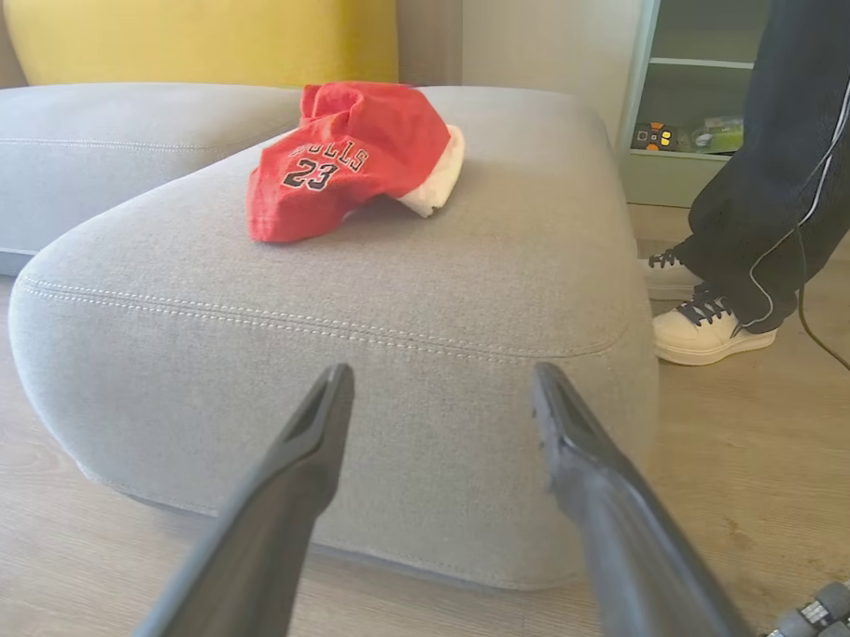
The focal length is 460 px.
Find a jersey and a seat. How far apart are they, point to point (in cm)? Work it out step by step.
Jersey: pixel (345, 159), depth ≈ 35.3 cm
Seat: pixel (384, 307), depth ≈ 31.6 cm
Gap in the image plane ≈ 12.1 cm
Depth gap = 35.3 − 31.6 = 3.7 cm
Distance = √(gap in the image plane² + depth gap²) = √(12.1² + 3.7²) = 12.7 cm
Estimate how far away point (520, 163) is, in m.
0.519
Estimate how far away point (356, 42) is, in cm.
110.5
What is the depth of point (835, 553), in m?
0.539
